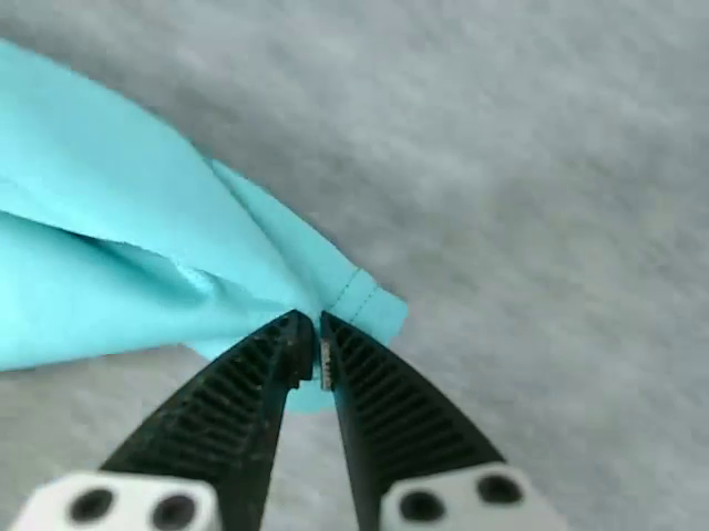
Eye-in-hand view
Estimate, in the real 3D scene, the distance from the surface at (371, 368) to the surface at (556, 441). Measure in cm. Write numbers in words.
thirteen centimetres
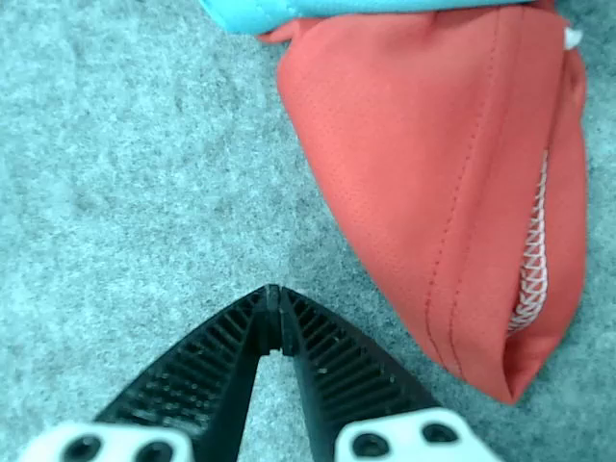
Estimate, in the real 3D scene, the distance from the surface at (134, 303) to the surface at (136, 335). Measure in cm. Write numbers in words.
one centimetre
